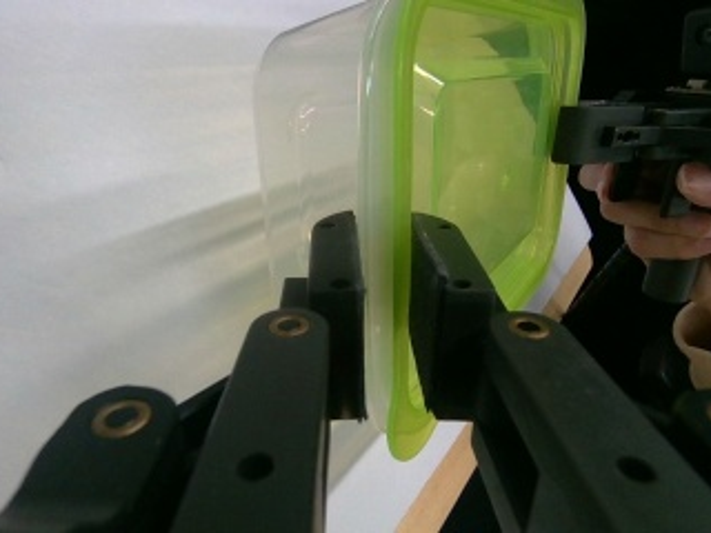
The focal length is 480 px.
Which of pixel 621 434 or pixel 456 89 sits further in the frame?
pixel 456 89

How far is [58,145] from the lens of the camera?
143 mm

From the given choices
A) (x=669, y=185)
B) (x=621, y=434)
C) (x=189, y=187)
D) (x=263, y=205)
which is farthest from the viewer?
(x=669, y=185)

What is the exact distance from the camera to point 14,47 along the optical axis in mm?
144

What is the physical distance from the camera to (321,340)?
0.229 feet

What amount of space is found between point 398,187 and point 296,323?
4.0cm

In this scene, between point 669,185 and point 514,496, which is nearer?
point 514,496

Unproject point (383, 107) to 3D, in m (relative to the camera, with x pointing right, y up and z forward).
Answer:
(0.006, 0.032, 0.097)

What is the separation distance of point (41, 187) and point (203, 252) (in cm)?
5.1

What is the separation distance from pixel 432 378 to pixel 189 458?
0.04 metres

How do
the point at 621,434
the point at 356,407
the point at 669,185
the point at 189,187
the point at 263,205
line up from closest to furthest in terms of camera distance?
the point at 621,434 < the point at 356,407 < the point at 189,187 < the point at 263,205 < the point at 669,185

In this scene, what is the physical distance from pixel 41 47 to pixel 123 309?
8.9cm

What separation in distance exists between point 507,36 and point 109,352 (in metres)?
0.17

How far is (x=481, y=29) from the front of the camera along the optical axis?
0.538 ft

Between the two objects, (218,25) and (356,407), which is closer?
(356,407)

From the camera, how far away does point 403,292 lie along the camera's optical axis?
106 millimetres

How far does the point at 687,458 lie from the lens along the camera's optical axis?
58 millimetres

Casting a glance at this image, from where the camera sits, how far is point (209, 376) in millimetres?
151

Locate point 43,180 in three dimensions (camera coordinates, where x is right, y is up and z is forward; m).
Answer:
(-0.090, 0.025, 0.136)

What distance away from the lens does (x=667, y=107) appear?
0.21 m

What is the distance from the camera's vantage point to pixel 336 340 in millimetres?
82

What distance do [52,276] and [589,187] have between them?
26.5 cm

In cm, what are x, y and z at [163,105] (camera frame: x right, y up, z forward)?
(-7.1, 6.0, 17.5)
